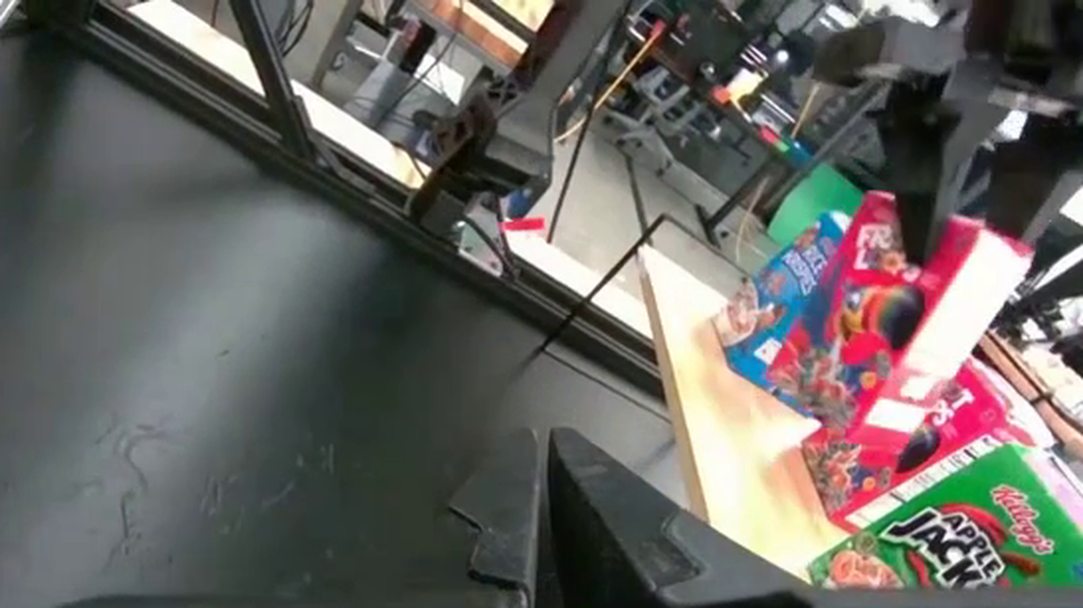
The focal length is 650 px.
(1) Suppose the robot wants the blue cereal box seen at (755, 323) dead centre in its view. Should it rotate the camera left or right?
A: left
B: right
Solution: B
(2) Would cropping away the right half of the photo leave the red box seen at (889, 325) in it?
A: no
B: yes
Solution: A
